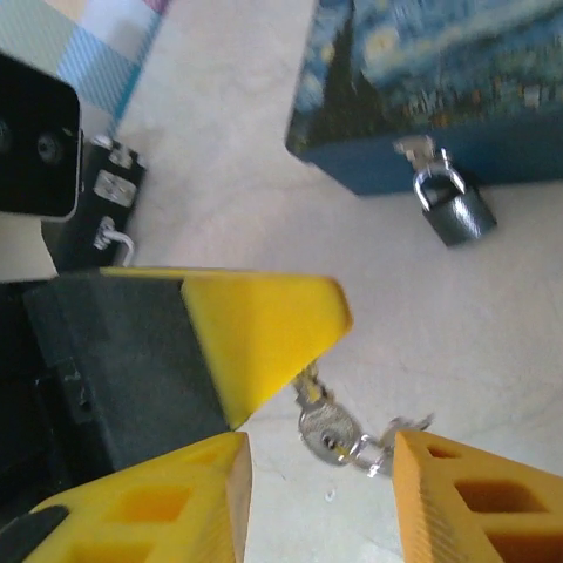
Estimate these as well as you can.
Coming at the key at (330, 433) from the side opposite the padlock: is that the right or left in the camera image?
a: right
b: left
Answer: b
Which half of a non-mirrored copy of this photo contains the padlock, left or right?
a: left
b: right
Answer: b
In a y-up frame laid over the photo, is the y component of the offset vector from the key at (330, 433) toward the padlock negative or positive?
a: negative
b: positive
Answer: b
